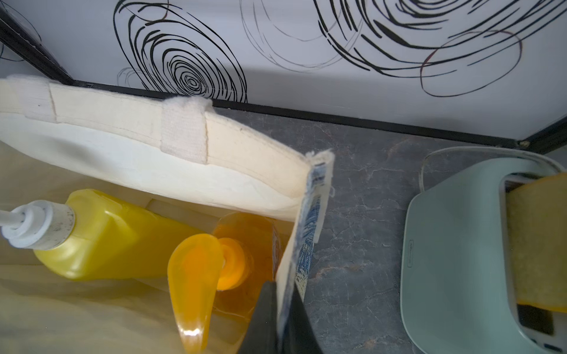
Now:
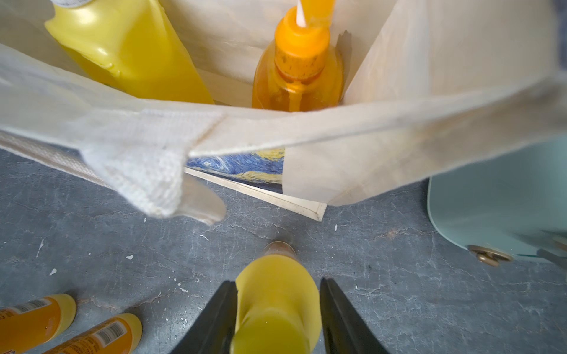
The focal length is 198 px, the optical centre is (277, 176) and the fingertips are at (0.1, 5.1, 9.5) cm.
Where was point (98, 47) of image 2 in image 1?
[69, 271]
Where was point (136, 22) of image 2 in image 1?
[101, 238]
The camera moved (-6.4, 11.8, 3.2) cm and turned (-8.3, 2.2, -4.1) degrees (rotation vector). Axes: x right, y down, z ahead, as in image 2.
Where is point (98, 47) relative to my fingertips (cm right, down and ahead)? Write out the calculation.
Match in image 1: (69, 271)
Lens distortion: small, but non-square pixels can throw off triangulation
Depth by eye ≈ 13.4 cm
Right of the camera ≈ -12.1 cm
Down from the camera ≈ -8.1 cm
From the fingertips = (right, down, depth) - fingertips = (-12.1, -8.1, 13.4) - (0.1, 5.1, 9.5) = (-12.2, -13.2, 3.9) cm
Between the fingers? no
